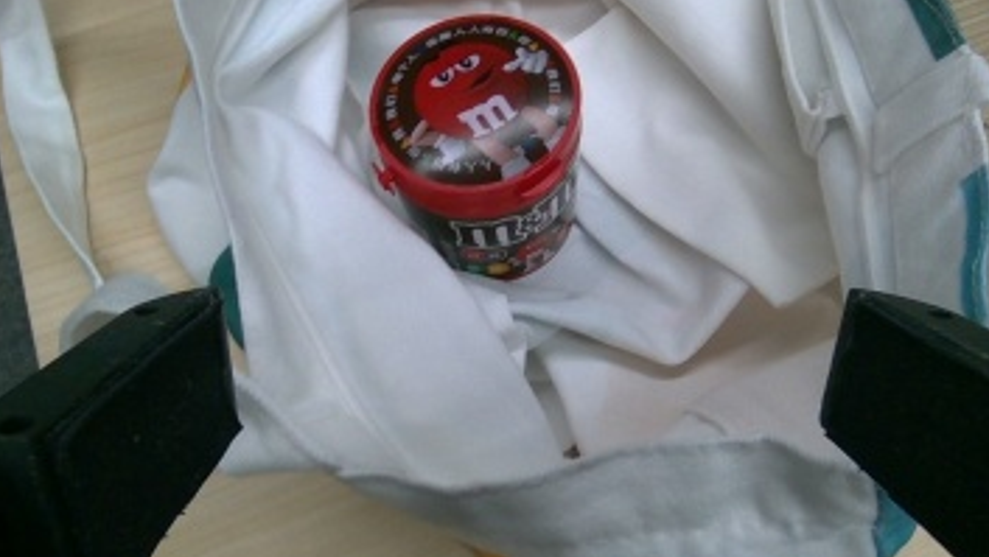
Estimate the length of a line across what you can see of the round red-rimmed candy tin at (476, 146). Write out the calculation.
Actual size ~ 6.0 cm
Edges: (376, 146), (578, 146)
Apparent size = 578 - 376 = 202 px
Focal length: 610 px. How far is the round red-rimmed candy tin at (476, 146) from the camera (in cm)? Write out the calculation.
Distance = focal length * actual size / apparent size = 610 * 6.0 / 202 = 18.1 cm
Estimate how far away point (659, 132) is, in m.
0.259
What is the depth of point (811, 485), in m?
0.122
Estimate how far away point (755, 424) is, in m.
0.171
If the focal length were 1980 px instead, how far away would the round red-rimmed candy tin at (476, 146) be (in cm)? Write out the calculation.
Distance = focal length * actual size / apparent size = 1980 * 6.0 / 202 = 58.8 cm
